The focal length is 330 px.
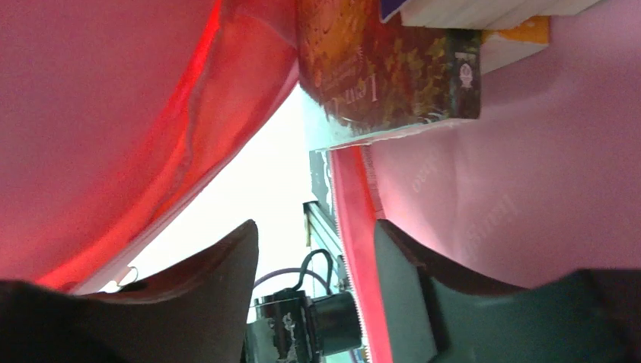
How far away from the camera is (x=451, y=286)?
0.07 m

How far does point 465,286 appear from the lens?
0.07 metres

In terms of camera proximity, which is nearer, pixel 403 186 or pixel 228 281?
pixel 228 281

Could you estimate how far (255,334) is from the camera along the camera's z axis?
0.32 metres

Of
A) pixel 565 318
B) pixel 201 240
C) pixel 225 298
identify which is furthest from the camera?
pixel 201 240

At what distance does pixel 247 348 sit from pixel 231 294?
0.837 ft

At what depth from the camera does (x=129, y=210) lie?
20.5 centimetres

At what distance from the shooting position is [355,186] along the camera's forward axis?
0.702 feet

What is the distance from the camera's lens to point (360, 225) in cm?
20.8

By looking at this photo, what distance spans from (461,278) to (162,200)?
0.19 metres

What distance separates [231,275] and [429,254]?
0.199ft

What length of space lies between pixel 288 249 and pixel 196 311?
0.61 meters

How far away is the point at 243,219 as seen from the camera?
0.63 meters

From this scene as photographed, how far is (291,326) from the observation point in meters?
0.32

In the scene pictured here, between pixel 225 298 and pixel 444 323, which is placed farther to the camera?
pixel 225 298

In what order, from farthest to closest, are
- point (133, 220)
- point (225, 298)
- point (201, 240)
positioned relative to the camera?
1. point (201, 240)
2. point (133, 220)
3. point (225, 298)

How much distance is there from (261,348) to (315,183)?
30.6 cm

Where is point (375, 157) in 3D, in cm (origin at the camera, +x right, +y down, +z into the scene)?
(3.5, -1.5, 20.7)

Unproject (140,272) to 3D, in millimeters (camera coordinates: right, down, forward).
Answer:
(-338, 172, 615)

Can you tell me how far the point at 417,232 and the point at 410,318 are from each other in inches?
3.60

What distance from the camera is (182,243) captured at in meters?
0.62

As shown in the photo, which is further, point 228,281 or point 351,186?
point 351,186

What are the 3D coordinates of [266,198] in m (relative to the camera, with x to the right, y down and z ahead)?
(-0.103, 0.032, 0.637)
